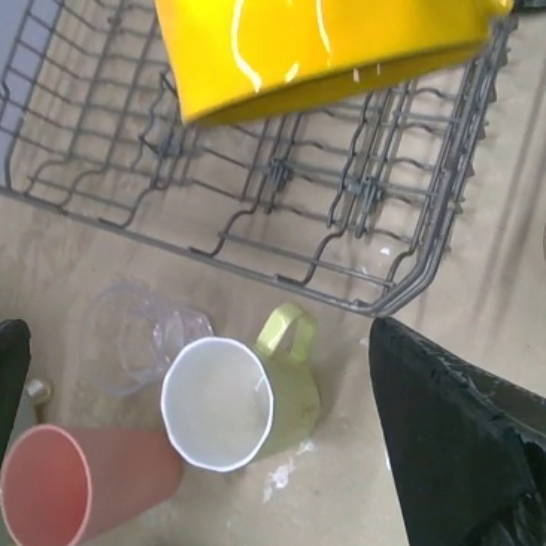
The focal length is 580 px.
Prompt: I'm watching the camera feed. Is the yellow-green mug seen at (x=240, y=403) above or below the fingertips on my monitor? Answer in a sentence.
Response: In the picture, the yellow-green mug seen at (x=240, y=403) is below the fingertips.

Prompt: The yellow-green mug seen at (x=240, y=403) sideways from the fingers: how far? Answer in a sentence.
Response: The lateral shift required before the jaws line up with the yellow-green mug seen at (x=240, y=403) is 0.02 metres to the right.

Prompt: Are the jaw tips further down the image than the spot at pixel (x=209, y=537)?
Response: No.

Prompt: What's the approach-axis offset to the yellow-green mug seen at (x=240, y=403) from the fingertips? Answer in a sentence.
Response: Looking down the gripper's axis, the fingertips are behind the yellow-green mug seen at (x=240, y=403) by 0.13 metres.

